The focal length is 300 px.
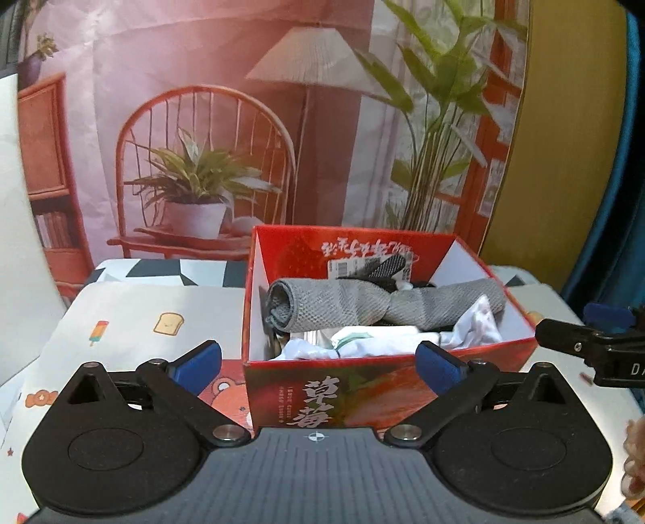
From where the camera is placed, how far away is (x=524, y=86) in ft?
1.597

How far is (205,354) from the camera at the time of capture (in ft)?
0.385

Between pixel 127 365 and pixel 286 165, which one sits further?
pixel 286 165

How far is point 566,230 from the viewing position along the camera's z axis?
0.606m

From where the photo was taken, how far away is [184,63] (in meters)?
0.425

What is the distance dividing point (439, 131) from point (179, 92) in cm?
54.0

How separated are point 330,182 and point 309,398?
1.570ft

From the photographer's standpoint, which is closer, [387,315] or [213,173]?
[387,315]

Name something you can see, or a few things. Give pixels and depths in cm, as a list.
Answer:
- table (133,323): 36.2 cm
- red cardboard box (363,387): 21.8 cm
- rolled grey knit cloth (355,302): 32.5 cm

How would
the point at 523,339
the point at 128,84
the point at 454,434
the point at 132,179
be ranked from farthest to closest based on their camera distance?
the point at 132,179
the point at 128,84
the point at 523,339
the point at 454,434

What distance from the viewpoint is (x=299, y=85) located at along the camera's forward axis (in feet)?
1.594

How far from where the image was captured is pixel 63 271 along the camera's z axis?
2.042ft

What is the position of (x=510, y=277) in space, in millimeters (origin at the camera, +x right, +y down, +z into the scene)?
(453, 12, 612)

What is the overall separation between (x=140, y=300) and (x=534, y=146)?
0.894m

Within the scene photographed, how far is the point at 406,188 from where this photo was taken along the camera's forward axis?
623mm

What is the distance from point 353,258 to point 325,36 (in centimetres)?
42.6

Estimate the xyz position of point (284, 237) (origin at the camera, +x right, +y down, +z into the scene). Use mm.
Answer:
(-47, -45, 385)

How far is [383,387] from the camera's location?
22.2 cm
